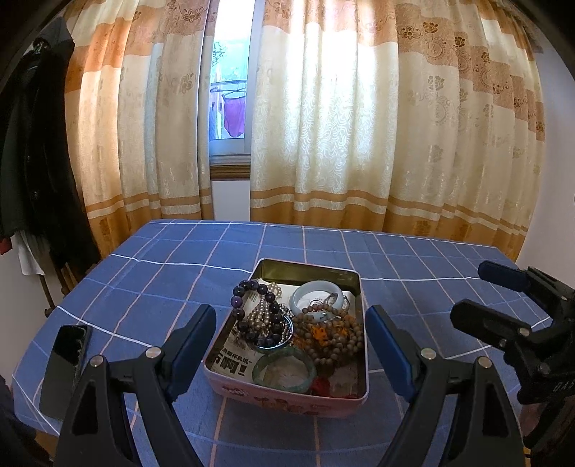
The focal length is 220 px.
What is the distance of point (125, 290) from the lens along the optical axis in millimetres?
292

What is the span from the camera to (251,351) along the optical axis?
0.231 m

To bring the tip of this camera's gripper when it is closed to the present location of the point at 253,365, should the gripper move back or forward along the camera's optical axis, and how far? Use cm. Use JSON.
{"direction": "forward", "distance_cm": 8.5}

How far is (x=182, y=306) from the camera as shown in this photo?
11.07 inches

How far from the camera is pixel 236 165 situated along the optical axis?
85.3 cm

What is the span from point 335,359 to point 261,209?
2.313 ft

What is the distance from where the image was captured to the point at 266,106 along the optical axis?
0.651 metres

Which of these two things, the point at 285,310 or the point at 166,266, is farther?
the point at 166,266

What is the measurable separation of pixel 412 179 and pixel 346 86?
0.455 metres

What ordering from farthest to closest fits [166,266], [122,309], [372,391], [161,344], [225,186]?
[225,186], [166,266], [122,309], [161,344], [372,391]

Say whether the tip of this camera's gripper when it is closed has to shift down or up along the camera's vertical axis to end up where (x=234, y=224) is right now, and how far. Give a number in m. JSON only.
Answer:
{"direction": "up", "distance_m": 0.092}

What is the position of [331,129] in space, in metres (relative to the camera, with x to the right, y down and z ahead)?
(0.150, -0.419, 0.696)

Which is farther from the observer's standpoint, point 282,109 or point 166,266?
point 282,109

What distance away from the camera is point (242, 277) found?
353mm

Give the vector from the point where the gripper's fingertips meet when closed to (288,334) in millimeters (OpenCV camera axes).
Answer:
(-1, 64, 106)

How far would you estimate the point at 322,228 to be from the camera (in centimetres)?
53.2

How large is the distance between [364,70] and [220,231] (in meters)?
0.780

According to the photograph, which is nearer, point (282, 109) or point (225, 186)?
point (282, 109)

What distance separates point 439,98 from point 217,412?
1.146 metres

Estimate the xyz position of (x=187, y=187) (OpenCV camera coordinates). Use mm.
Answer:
(-377, -223, 730)

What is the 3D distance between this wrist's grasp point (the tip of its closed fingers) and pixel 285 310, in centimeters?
16.0

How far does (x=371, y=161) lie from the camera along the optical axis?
31.51 inches

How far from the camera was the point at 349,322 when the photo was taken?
0.772 feet

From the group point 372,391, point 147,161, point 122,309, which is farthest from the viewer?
point 147,161

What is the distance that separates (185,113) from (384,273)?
78.3cm

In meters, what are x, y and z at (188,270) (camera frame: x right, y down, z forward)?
(-0.178, 0.040, 0.359)

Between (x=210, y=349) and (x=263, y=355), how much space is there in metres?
0.071
